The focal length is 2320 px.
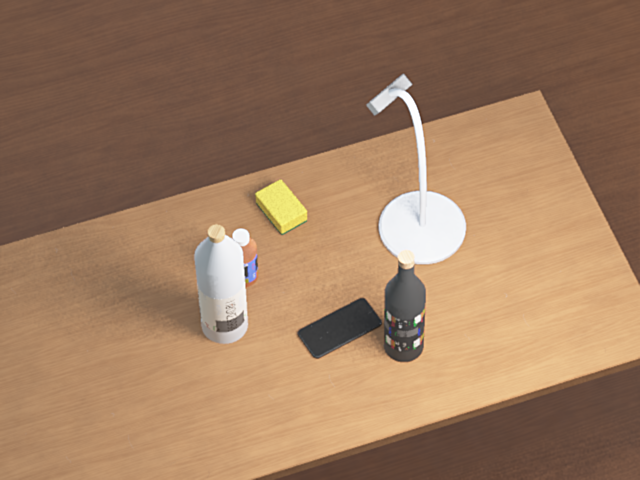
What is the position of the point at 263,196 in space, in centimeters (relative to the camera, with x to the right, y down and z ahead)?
(-11.1, -8.5, 454.8)

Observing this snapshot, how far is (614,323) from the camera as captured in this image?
173.79 inches

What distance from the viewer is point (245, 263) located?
440.5 cm

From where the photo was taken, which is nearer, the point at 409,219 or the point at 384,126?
the point at 409,219

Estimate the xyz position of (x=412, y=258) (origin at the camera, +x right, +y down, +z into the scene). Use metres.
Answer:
(0.165, 0.033, 4.142)

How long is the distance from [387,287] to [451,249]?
302mm

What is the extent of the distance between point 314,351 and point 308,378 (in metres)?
0.056

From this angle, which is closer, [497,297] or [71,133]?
[497,297]

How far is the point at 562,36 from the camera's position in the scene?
568.5 centimetres

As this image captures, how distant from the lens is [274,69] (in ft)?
18.505

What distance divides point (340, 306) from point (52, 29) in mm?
1591

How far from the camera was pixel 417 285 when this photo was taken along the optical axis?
13.799 ft

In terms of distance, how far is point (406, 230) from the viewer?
452.0 cm

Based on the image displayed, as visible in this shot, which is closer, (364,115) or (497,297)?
(497,297)

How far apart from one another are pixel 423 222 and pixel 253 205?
34.1 cm

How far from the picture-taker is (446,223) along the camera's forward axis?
452.8 cm

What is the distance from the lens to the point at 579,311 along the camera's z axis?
4.431 metres
